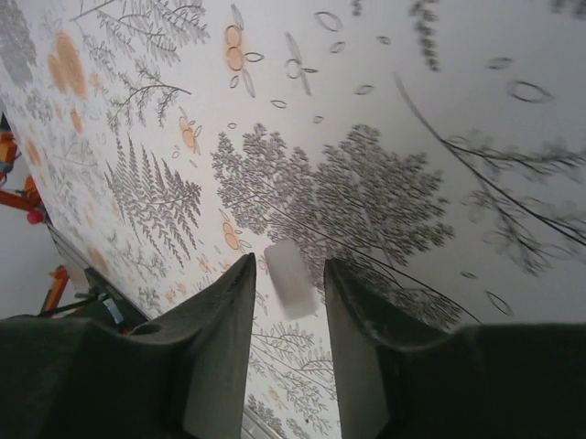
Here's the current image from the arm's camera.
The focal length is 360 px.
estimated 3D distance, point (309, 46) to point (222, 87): 5.2 centimeters
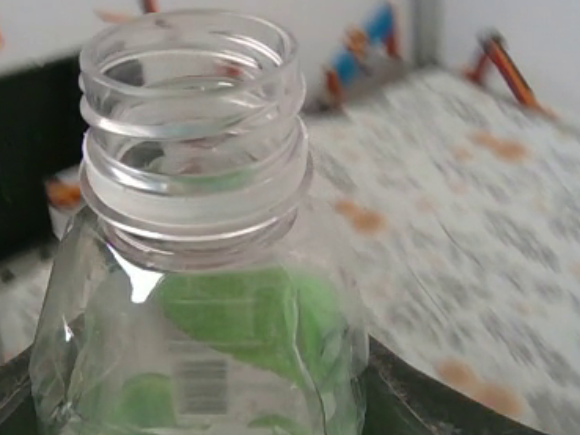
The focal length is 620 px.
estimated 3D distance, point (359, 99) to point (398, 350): 46.4 centimeters
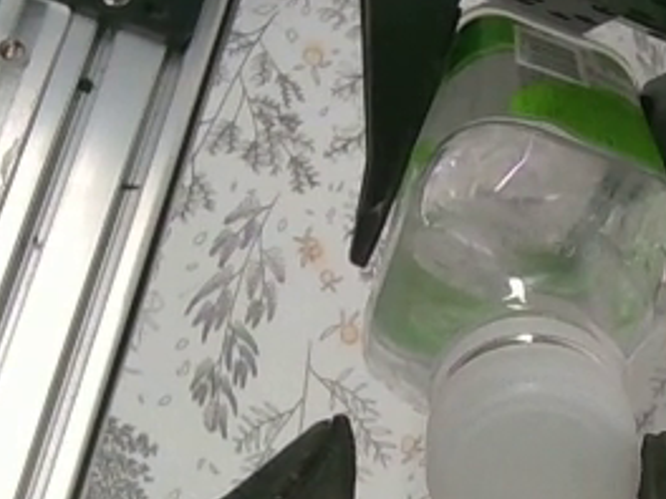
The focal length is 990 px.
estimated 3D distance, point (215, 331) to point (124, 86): 11.7 centimeters
